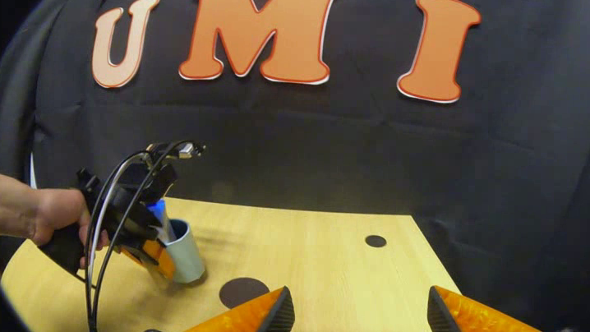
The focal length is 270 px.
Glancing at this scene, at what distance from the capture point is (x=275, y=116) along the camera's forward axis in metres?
0.62

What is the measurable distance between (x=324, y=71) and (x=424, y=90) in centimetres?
23.9

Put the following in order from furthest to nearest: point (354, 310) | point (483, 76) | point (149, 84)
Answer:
1. point (149, 84)
2. point (483, 76)
3. point (354, 310)

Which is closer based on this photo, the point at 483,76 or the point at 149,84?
the point at 483,76

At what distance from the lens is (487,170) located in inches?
23.24

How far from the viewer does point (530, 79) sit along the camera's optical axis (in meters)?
0.45

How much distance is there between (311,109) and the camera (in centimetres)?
60.2

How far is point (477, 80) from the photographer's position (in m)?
0.50

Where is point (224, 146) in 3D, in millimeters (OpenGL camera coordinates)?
(-188, 58, -680)

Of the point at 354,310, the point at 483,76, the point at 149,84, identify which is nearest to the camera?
the point at 354,310

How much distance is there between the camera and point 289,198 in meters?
0.73

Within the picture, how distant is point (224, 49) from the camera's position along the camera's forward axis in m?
0.55

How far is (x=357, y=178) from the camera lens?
679 millimetres

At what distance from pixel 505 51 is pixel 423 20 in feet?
0.78

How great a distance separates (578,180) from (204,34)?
110.5 cm

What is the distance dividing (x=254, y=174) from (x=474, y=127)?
604mm

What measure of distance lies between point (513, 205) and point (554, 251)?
0.24m

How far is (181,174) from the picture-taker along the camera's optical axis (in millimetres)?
745

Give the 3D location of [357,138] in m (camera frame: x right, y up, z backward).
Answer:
(0.149, 0.077, -0.624)

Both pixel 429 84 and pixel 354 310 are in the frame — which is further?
pixel 429 84

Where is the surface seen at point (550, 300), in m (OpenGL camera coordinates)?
(0.780, -0.497, -0.420)

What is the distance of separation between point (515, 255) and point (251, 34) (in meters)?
1.07

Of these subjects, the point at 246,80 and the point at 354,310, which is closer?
the point at 354,310
